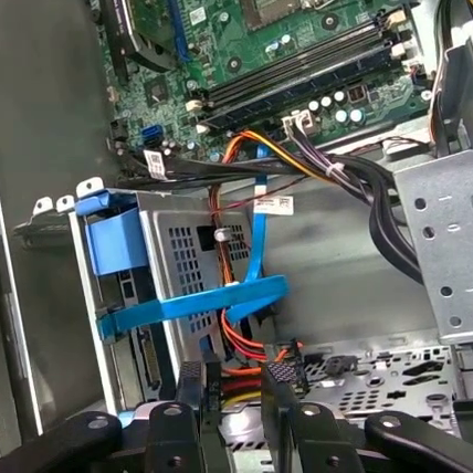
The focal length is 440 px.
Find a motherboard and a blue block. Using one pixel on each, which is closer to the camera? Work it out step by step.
Motherboard: at (228, 39), depth ≈ 34.3 cm
Blue block: at (115, 240), depth ≈ 21.5 cm
Comparison: 21.5 < 34.3
Closer: blue block
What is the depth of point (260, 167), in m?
0.275
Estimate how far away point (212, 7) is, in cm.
34.9
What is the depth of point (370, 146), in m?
0.300
